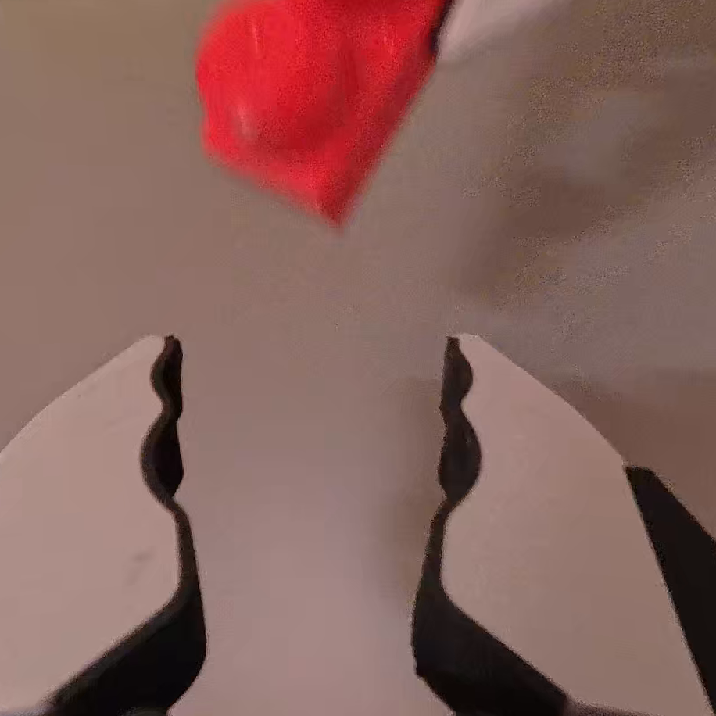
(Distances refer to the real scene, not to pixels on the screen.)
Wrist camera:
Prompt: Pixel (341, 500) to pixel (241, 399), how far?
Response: The distance is about 7.2 cm.

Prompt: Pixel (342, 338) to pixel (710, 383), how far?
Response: The distance is about 15.9 cm.

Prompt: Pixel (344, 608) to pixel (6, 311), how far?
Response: The distance is about 25.0 cm.

